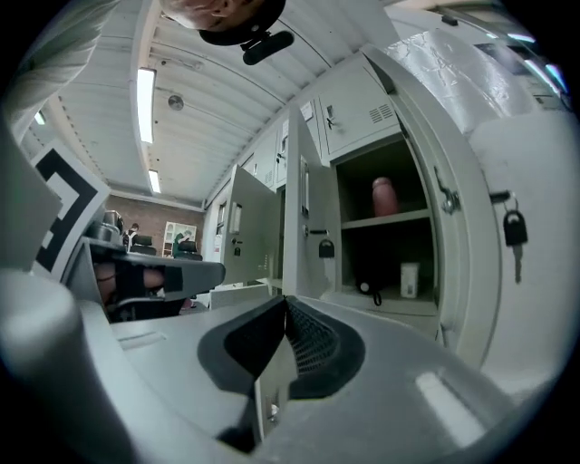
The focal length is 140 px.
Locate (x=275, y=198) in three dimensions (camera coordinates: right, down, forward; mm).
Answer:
(-59, -140, 625)

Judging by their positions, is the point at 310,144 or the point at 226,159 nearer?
the point at 310,144

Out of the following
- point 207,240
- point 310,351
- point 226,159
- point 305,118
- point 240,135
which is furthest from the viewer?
point 207,240

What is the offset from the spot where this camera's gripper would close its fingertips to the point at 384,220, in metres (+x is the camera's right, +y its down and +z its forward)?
(0.263, -0.076, 0.216)

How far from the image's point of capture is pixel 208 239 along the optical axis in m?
3.426

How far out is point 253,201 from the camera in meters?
0.505

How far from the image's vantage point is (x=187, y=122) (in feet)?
4.640

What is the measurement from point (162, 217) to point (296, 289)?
4.731m

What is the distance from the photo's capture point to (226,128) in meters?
1.668

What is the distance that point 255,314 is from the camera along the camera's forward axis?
0.074m

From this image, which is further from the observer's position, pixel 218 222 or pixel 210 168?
pixel 218 222

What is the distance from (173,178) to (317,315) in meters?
4.116

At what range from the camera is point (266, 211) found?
0.577m

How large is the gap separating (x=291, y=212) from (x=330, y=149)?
376 millimetres

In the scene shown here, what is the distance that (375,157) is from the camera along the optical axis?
0.358 metres

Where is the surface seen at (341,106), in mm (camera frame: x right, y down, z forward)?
(201, -471, 402)

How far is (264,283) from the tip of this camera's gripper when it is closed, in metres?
0.523

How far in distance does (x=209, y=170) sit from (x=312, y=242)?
3.283 metres

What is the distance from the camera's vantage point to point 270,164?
2.321ft

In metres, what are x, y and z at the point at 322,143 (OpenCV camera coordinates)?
(0.124, -0.317, 0.452)

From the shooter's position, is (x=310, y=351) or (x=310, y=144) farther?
(x=310, y=144)

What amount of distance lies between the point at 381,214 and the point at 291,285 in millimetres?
338

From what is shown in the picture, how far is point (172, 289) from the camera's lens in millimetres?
78

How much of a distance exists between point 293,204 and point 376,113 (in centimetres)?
43.1

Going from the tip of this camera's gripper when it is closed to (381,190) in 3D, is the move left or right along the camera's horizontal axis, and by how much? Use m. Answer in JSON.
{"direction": "right", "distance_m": 0.284}

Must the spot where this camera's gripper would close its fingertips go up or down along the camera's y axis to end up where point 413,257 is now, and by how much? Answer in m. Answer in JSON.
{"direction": "down", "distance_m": 0.069}

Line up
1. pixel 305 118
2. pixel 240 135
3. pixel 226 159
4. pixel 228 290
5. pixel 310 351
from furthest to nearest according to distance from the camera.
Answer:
pixel 226 159
pixel 240 135
pixel 305 118
pixel 228 290
pixel 310 351
